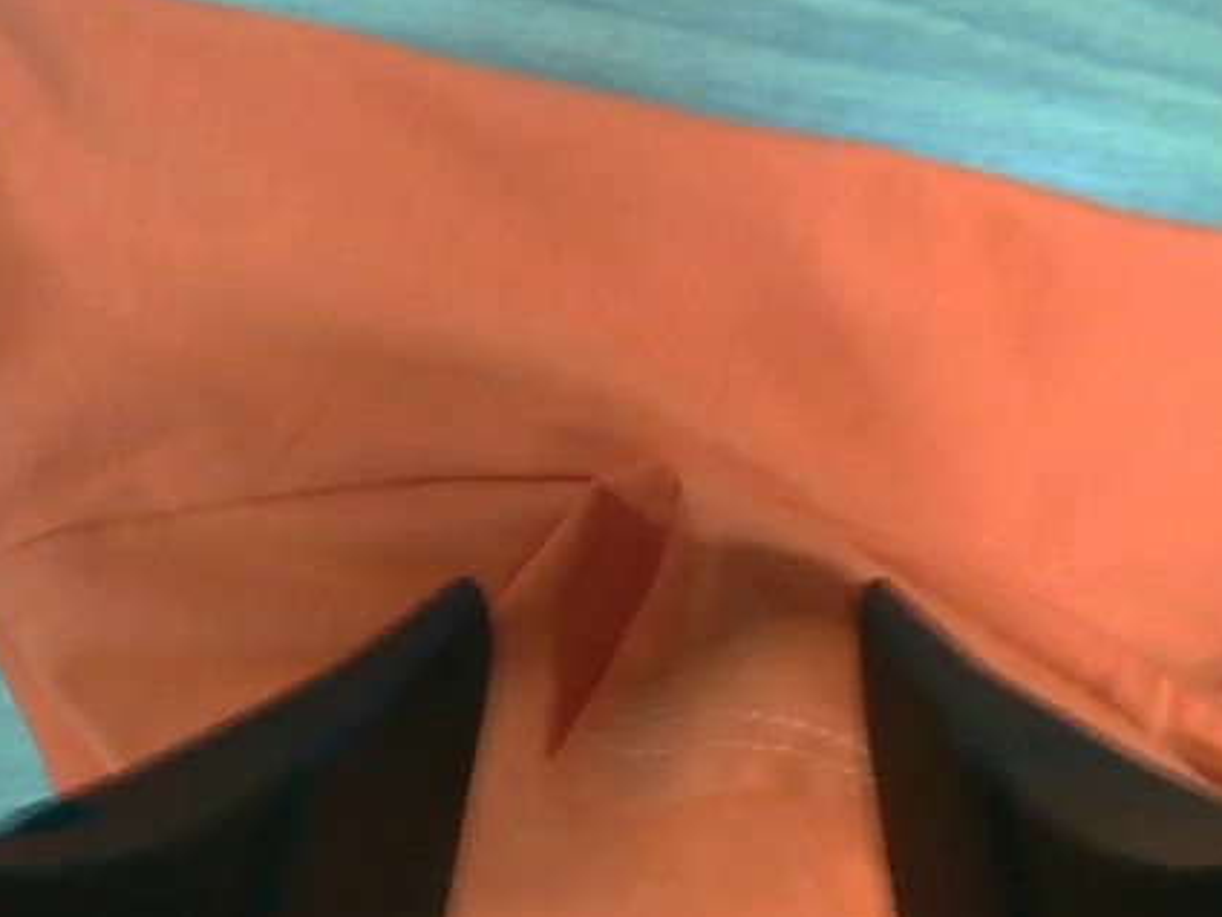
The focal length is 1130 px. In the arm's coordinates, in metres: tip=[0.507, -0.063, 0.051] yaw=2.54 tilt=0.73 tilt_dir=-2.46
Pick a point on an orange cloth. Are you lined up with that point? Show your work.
Orange cloth: pixel (223, 333)
Spot straight below the gripper: (641, 548)
Offset right in the image: about -0.056 m
Offset up in the image: about 0.034 m
Image right, in the arm's axes = (cos(yaw), sin(yaw)) = (cos(2.54), sin(2.54)) = (-0.824, 0.566)
Image up, in the arm's axes = (-sin(yaw), cos(yaw)) = (-0.566, -0.824)
Move = offset right * image right + offset up * image up = -0.056 * (-0.824, 0.566) + 0.034 * (-0.566, -0.824) = (0.027, -0.060) m
Goal = tip + move = (0.507, -0.063) + (0.027, -0.060) = (0.534, -0.123) m
Distance to move = sqrt(0.027^2 + (-0.060)^2) = 0.066 m
Lined up (within 0.02 m)? 0.066 >= 0.02, so no
